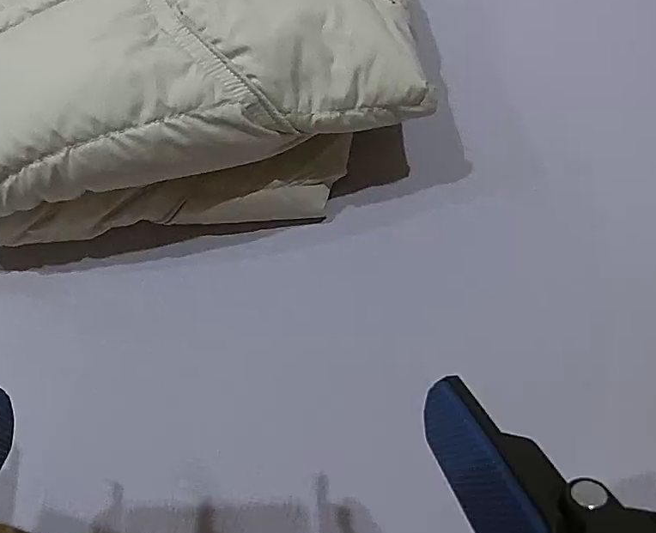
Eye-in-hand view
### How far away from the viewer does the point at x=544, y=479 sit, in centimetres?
8.3 centimetres

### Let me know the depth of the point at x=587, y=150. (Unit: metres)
0.310 metres

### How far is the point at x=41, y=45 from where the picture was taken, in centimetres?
22.7 centimetres

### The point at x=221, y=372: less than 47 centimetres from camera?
Yes

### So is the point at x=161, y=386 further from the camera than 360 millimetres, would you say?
No

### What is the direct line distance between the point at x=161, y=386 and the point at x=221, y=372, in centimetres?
3.5 centimetres

